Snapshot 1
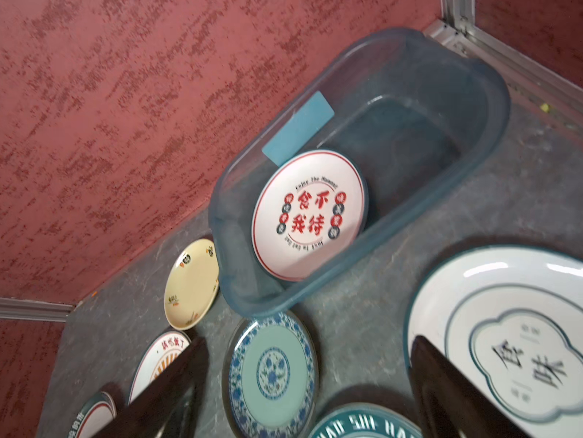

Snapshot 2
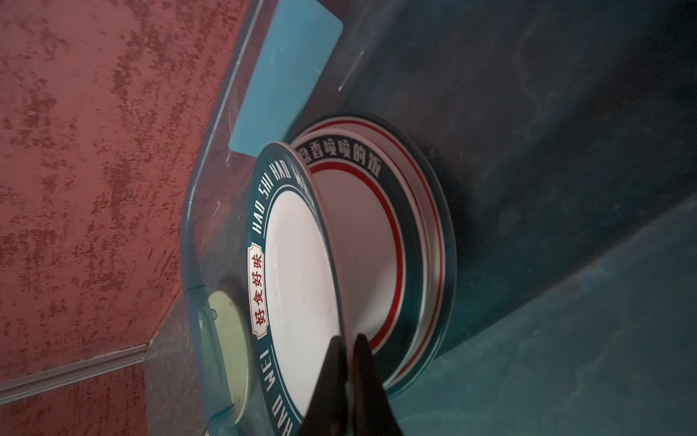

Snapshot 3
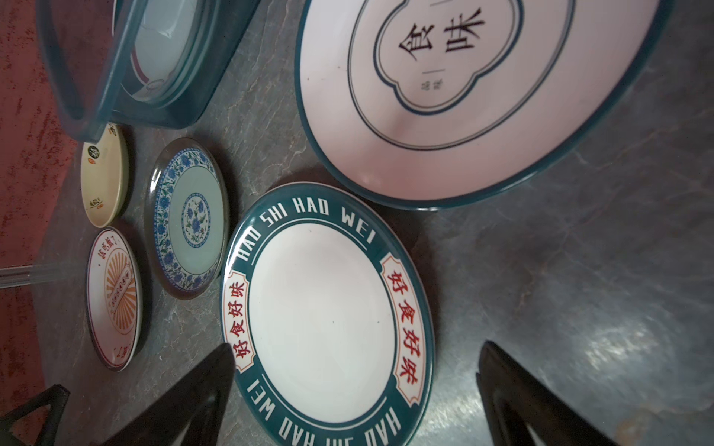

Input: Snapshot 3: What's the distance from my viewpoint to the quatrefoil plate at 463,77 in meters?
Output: 0.133 m
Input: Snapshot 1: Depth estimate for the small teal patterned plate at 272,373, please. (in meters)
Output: 0.324 m
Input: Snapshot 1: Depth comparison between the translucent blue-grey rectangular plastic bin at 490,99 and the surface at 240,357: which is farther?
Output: the surface at 240,357
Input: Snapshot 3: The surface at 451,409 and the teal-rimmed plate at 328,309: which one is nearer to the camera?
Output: the surface at 451,409
